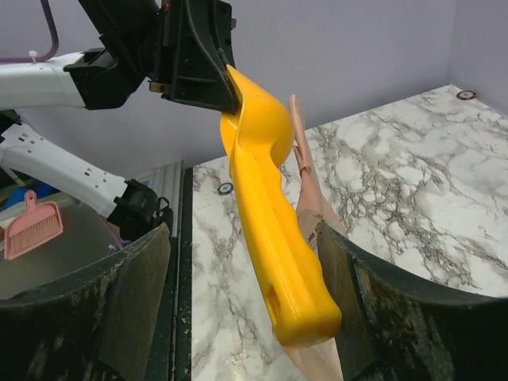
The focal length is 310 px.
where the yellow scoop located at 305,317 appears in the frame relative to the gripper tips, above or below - below
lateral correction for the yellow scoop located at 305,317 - right
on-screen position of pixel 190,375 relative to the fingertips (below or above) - below
